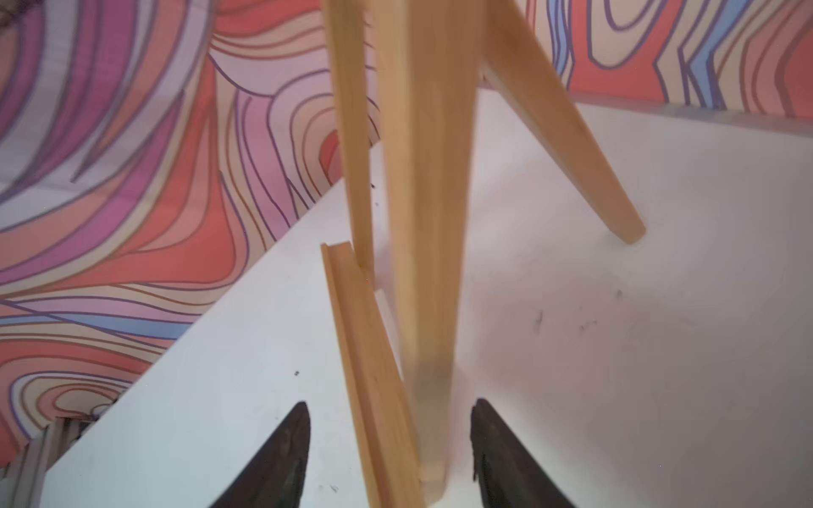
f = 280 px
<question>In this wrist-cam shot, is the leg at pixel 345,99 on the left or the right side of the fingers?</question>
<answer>Left</answer>
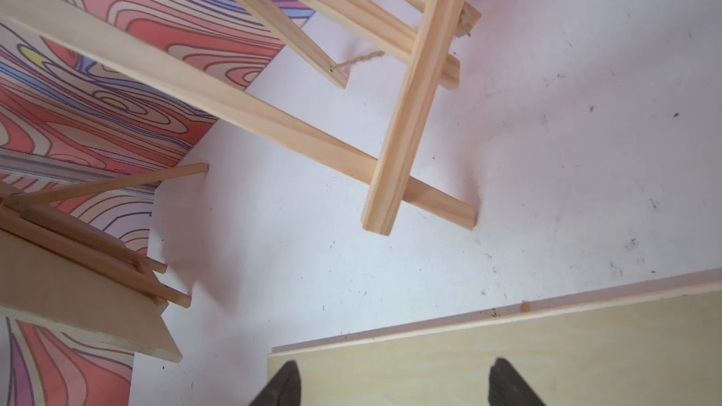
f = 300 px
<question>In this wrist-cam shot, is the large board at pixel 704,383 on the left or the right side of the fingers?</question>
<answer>Right</answer>
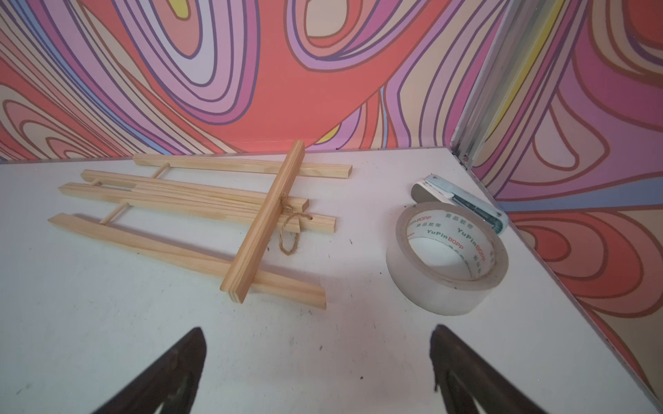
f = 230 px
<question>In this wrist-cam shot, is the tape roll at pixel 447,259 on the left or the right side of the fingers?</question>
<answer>Right</answer>
